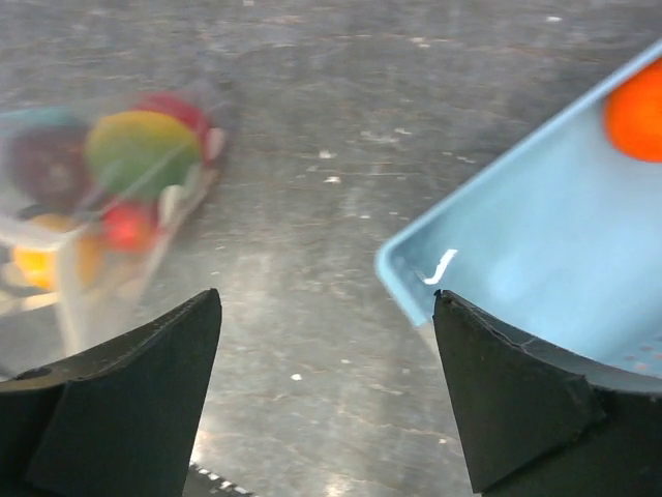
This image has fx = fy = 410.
Input: Measured horizontally, which side edge of the photo is a longer distance from the orange fruit seen at <633, 111>: left or right?
Output: left
Input: Which way does the light-blue basket seen at <557, 227> travel if it's shoved inward, toward the photo's middle, right or left?
Output: left
